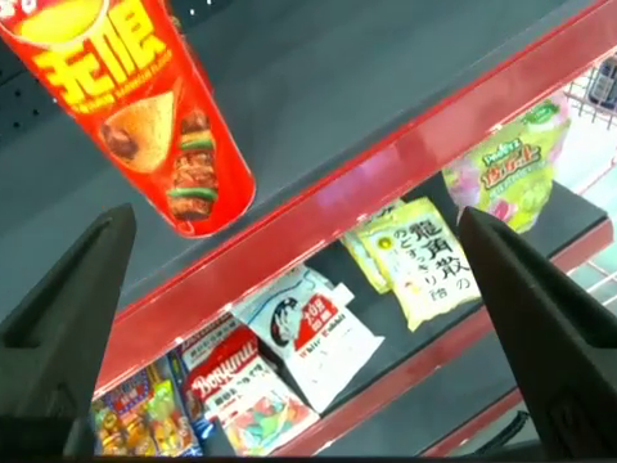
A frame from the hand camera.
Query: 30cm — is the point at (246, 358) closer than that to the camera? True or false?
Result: false
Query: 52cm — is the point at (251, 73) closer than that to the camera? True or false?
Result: true
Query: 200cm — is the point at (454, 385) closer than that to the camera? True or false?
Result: true
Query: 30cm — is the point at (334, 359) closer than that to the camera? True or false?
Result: false
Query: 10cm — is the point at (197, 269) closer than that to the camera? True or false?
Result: false
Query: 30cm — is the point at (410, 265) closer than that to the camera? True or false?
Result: false
